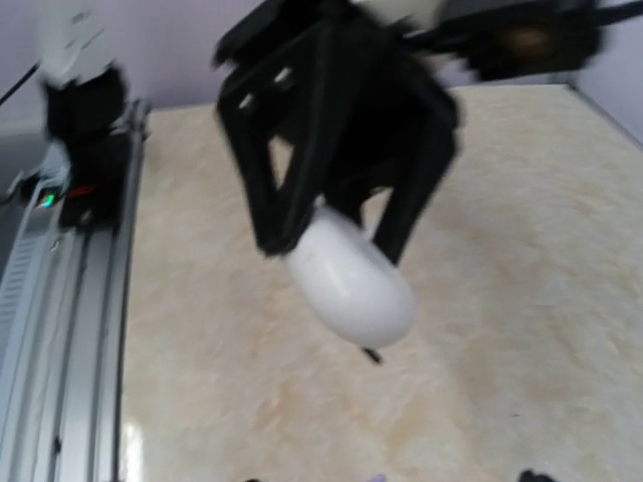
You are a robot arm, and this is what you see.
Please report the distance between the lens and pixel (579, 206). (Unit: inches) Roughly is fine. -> about 22 in
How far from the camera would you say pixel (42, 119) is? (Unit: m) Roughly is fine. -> about 0.72 m
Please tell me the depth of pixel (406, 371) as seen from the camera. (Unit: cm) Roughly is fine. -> about 40 cm
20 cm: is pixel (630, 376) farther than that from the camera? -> yes
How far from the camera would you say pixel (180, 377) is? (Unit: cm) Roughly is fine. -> about 39 cm
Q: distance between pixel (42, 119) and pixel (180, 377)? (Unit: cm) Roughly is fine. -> about 54 cm
